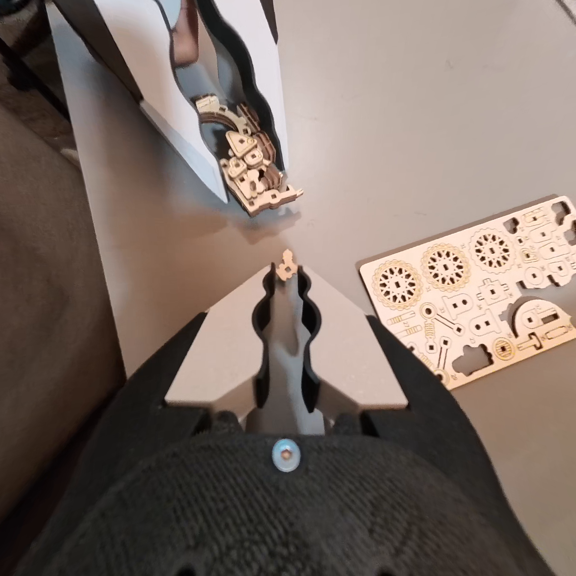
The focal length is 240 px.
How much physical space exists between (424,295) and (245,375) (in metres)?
0.138

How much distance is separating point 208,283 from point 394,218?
0.453 feet

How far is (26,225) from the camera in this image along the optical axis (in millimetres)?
164

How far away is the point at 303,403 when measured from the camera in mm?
146

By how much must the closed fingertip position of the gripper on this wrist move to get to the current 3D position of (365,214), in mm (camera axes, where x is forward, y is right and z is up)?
(21, 56, 38)

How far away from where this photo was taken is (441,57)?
0.203 meters

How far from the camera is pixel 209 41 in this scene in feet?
0.656

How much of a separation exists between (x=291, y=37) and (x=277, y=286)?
0.215 m

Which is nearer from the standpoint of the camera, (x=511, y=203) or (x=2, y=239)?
(x=2, y=239)

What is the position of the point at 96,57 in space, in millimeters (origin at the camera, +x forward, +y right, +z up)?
(110, -87, 105)

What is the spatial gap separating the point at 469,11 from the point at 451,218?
0.671 feet

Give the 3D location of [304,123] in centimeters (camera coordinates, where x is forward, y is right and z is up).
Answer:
(18.7, 1.3, 12.7)

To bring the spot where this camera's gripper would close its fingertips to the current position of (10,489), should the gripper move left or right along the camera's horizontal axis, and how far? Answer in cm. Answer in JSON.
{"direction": "left", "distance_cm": 15.2}

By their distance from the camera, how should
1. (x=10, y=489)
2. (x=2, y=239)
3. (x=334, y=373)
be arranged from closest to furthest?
(x=334, y=373)
(x=10, y=489)
(x=2, y=239)

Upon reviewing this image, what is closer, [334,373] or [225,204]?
[334,373]

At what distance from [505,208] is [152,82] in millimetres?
237

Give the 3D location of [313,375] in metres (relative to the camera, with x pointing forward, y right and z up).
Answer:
(0.072, 0.008, -0.026)

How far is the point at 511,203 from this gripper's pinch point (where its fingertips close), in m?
0.174

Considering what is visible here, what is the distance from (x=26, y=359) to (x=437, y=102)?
0.341 m

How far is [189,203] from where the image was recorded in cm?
17.1

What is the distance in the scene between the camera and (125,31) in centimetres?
10.7

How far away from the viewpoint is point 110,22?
104 millimetres

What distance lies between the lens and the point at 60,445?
0.149m

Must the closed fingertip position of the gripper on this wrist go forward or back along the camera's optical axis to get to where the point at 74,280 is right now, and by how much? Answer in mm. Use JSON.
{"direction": "forward", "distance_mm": 19}

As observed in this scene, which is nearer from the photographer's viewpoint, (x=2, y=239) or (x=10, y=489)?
(x=10, y=489)

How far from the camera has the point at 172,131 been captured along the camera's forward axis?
129 mm

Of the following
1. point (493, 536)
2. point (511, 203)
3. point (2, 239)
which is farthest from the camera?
point (511, 203)
